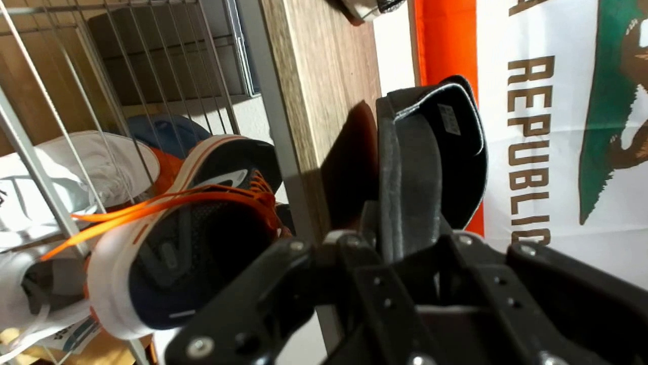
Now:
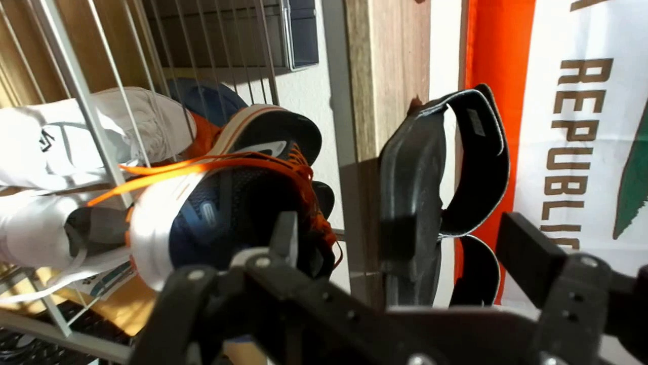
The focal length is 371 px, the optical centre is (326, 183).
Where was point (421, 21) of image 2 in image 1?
[363, 41]
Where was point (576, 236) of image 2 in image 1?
[546, 227]
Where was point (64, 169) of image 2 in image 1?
[18, 224]
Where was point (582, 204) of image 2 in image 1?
[547, 194]
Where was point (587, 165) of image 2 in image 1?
[546, 157]
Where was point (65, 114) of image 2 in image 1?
[15, 168]
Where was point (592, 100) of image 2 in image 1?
[541, 96]
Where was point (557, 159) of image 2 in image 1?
[517, 155]
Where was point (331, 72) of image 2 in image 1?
[266, 105]
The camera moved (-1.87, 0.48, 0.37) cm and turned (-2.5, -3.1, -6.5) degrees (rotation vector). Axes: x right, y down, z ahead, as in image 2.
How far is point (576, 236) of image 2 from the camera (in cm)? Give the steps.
Same point in image 1: (546, 227)
Lens distortion: small
With the camera's turn undone = (546, 227) rotated by (2.5, 3.1, 6.5) degrees = (567, 238)
Shift in x = 567 - 576 = -9 px, too small to triangulate
Estimated depth ≈ 84.0 cm
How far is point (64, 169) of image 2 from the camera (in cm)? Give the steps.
Same point in image 1: (18, 224)
Lens distortion: small
With the camera's turn undone = (18, 224) rotated by (2.5, 3.1, 6.5) degrees = (49, 174)
Shift in x = 49 - 64 = -15 px
Pixels from centre = 49 - 326 = -277 px
Depth = (focal length · move right - pixels from centre · move ahead) / shift = (371 · (-1.87) - (-277) · 0.37) / (-15) = (-693.77 - (-102.49)) / (-15) = -591.28 / (-15) = 39.4 cm
